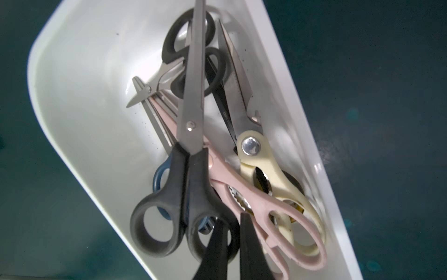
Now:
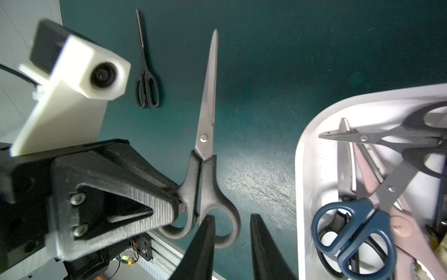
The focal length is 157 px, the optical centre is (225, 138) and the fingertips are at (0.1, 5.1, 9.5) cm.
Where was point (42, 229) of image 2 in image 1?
out of view
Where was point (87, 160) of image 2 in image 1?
out of view
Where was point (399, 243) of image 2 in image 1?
[211, 175]
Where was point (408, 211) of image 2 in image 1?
[207, 143]
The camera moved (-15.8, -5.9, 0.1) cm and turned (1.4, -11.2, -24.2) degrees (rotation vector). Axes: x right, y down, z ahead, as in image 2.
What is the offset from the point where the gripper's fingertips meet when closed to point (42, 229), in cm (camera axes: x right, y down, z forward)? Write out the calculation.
In image 1: out of view, so can't triangulate
Depth by eye ≈ 9.6 cm
Right of the camera ≈ -11.3 cm
Down from the camera ≈ 5.2 cm
Offset = (right, down, depth) − fingertips = (-11.3, 5.2, 9.6) − (0.1, 5.1, 9.5) = (-11.4, 0.1, 0.1) cm
Between the fingers? no
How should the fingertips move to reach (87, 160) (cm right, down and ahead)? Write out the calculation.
In image 1: out of view, so can't triangulate
Depth by eye ≈ 10.1 cm
Right of the camera = (x − centre x) × depth / focal length = (87 − 225) × 10.1 / 157 = -8.9 cm
Down from the camera = (y − centre y) × depth / focal length = (160 − 138) × 10.1 / 157 = 1.4 cm
Offset = (right, down, depth) − fingertips = (-8.9, 1.4, 10.1) − (0.1, 5.1, 9.5) = (-9.0, -3.7, 0.6) cm
Between the fingers? no
